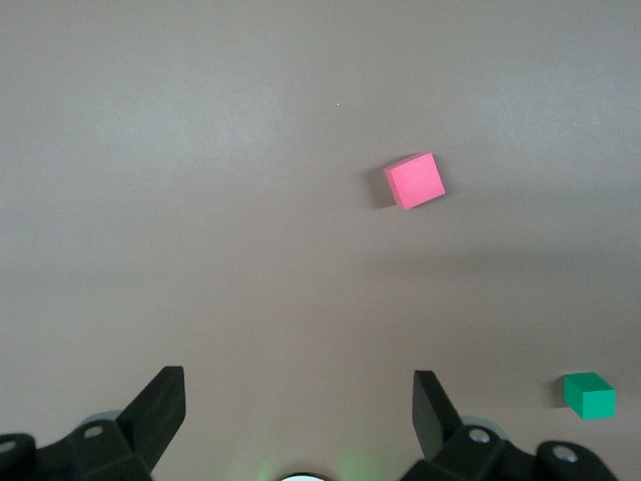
How much should the hand move up or down, in its own frame, to line up with the pink cube near (415,182) in inches? Digits only. Use signs: + is up.
4.5
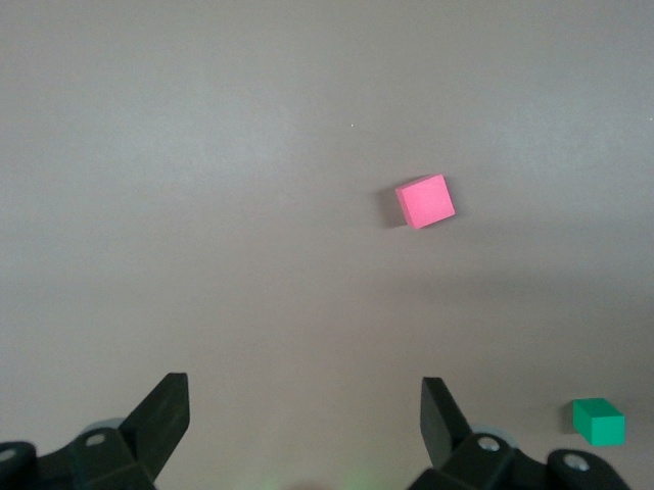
How much should the hand move up or down, in its own frame, to line up with the pink cube near (425,201) in inches? Digits only. Positive means up.
3.7
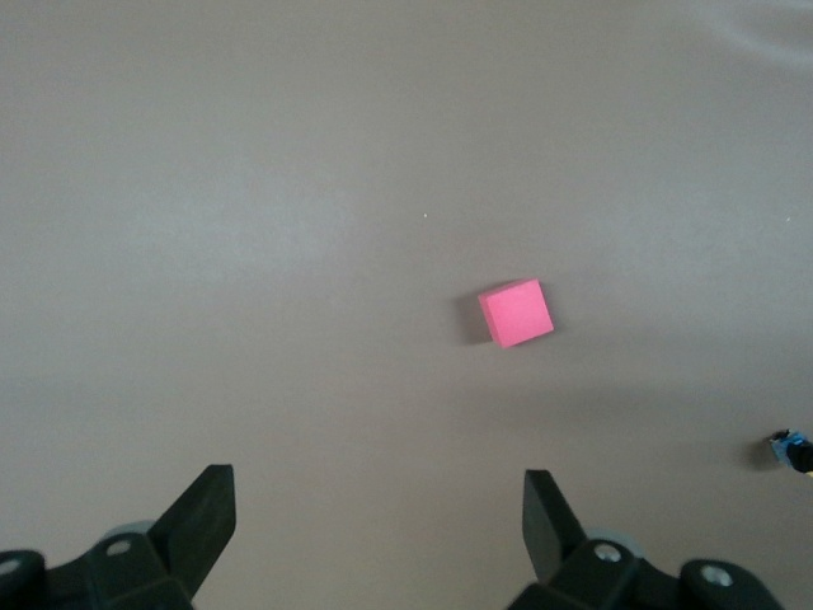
How much should the hand move up or down, in its own frame, to line up with the pink cube near (515,308) in inches? Digits only. Count up as positive.
1.3
